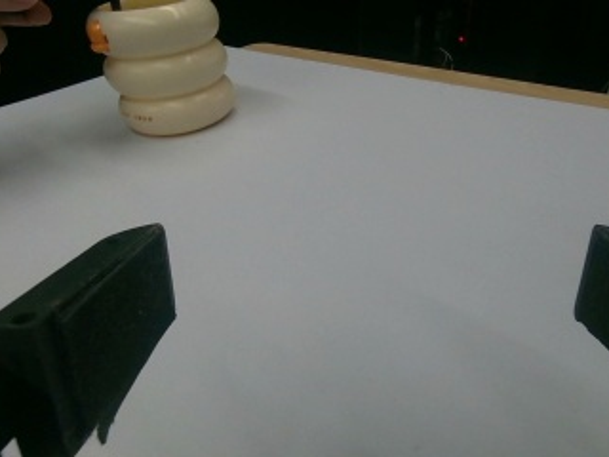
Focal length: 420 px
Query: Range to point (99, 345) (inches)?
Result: about 2.6 inches
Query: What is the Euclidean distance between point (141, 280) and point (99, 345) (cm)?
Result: about 1.4 centimeters
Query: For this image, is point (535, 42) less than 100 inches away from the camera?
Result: yes
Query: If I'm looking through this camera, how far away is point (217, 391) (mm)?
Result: about 165 millimeters
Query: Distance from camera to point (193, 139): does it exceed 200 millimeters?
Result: yes
